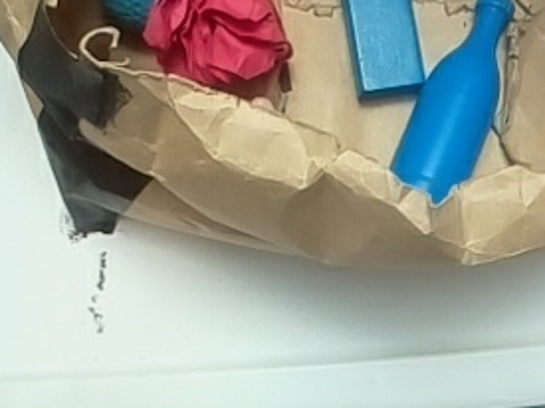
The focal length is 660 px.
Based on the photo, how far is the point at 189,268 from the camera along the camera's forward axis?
0.29 meters

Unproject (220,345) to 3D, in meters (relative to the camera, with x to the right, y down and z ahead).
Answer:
(-0.023, 0.062, 0.286)

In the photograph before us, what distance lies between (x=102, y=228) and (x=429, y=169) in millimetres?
145

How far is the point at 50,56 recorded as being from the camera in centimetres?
19.5

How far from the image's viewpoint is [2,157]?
304 mm

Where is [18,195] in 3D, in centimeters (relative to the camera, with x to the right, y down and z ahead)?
(-11.5, -0.4, 30.1)

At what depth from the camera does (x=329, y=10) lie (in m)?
0.30

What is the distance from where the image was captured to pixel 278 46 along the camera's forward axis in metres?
0.27

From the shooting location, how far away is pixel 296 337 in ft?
0.93

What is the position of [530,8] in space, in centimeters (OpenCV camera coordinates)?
(11.5, -8.8, 29.0)

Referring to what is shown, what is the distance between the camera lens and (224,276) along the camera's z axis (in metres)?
0.29

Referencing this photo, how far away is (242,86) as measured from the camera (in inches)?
10.90

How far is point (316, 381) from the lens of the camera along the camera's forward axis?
28.0cm
